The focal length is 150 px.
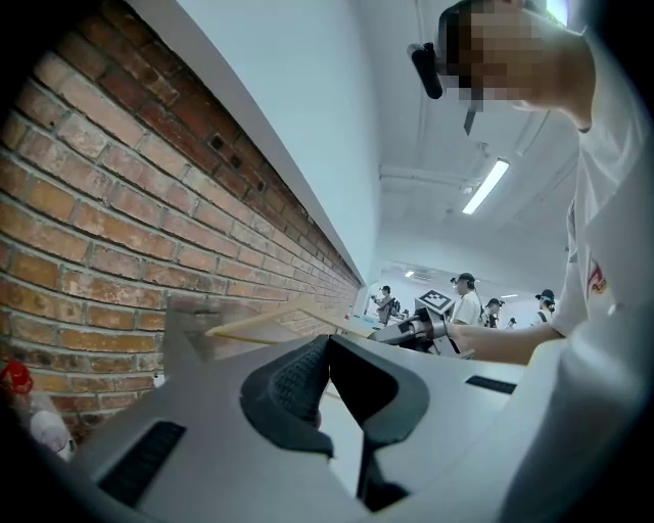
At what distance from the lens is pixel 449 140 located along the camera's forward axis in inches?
51.84

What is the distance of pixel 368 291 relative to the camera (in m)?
3.252

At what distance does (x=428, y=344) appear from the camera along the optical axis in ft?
0.742

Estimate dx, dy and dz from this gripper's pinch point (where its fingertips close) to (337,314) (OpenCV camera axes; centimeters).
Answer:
(13.9, 61.7, 176.8)

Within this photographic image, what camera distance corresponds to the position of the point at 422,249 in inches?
116.52

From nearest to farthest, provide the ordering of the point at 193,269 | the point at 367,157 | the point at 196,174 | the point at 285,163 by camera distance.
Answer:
1. the point at 196,174
2. the point at 193,269
3. the point at 285,163
4. the point at 367,157

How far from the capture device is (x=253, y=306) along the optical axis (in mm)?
556

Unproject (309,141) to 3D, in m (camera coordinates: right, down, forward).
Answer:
(-0.054, -0.385, 0.421)

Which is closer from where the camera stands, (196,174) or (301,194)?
(196,174)

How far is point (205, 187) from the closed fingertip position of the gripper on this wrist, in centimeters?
43.7

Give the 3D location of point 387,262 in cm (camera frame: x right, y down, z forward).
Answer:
(141.1, 2.2, 338.0)

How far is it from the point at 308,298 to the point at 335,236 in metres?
0.445

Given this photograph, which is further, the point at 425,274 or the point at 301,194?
the point at 425,274

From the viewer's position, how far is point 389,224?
327.6cm

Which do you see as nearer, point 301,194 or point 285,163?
point 285,163

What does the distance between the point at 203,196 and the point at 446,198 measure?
3109 mm

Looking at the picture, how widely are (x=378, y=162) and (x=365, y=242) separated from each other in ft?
3.398

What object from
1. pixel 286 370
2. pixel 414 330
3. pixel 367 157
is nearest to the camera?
pixel 286 370

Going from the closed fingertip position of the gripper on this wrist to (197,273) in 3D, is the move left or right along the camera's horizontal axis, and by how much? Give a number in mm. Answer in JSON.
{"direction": "left", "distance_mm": 344}

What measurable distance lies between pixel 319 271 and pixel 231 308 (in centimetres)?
68.0

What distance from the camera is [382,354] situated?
2.99 inches

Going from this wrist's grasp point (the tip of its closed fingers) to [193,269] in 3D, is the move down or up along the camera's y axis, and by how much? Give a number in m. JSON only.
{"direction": "up", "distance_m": 0.033}

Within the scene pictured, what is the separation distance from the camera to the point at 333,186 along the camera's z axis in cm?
66.6

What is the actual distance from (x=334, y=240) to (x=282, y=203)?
1.530 feet

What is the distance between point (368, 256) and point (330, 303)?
113.0 centimetres

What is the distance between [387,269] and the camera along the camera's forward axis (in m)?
4.043

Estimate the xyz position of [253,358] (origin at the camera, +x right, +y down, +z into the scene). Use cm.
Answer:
(-3.9, 5.3, 7.1)
